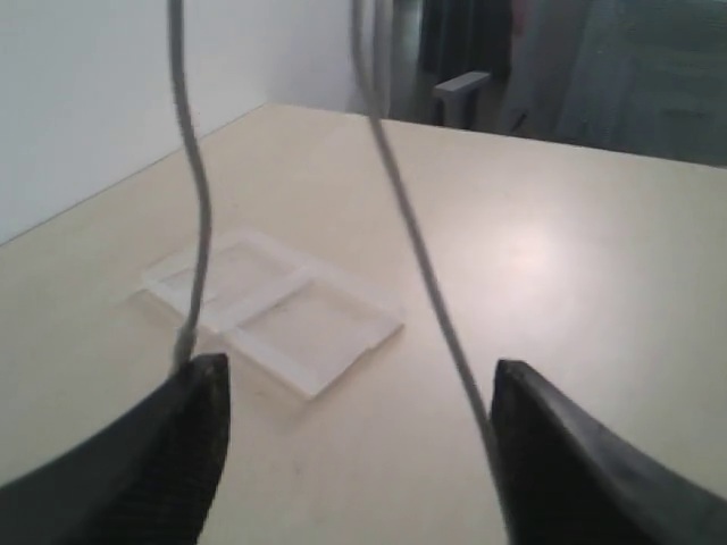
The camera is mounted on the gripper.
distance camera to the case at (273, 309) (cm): 43
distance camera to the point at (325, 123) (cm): 81
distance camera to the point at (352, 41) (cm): 111
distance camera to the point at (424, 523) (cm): 28
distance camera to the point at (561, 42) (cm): 125
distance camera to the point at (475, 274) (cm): 48
